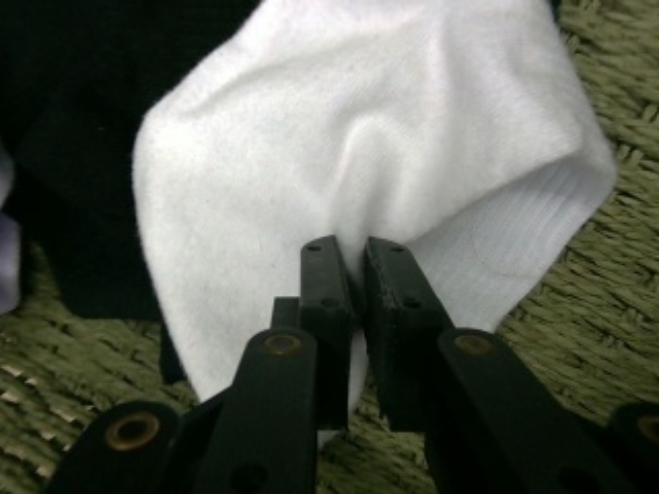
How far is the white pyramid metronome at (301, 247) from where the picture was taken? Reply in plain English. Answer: I'd need a view that shows the white pyramid metronome, and this one doesn't.
